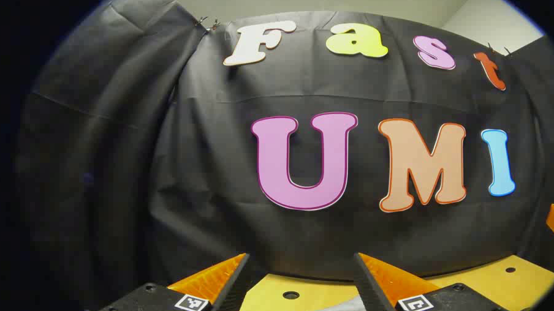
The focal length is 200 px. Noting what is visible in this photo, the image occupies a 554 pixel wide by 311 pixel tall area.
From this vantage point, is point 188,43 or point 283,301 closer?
point 283,301

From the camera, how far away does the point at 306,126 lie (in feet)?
1.943

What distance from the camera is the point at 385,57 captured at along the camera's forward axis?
0.578 meters

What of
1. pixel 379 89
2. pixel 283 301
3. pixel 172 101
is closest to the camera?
pixel 283 301

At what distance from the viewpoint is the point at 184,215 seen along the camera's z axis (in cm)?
61.7

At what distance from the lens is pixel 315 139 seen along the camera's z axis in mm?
573

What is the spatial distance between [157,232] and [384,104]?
0.946 meters

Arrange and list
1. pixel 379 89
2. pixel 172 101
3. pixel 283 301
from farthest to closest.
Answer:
pixel 172 101
pixel 379 89
pixel 283 301

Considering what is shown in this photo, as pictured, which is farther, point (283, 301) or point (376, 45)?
point (376, 45)

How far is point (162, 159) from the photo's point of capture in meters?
0.653

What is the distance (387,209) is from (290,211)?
28.5cm

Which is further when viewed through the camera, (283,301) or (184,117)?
(184,117)

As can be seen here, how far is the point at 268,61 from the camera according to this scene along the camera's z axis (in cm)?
69.8

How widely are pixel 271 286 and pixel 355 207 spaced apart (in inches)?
16.10

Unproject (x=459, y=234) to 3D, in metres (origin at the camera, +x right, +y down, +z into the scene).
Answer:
(0.584, 0.283, 0.373)

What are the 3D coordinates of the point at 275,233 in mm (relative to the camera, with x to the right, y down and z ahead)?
(-11, 273, 563)

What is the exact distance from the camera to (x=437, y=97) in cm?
49.0

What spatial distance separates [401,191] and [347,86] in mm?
417

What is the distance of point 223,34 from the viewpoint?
782 mm

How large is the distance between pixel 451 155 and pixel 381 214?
323 mm

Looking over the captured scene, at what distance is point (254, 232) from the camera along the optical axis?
1.915ft

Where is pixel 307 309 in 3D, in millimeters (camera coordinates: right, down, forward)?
(64, 469, 368)

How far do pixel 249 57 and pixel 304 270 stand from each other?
3.067 feet
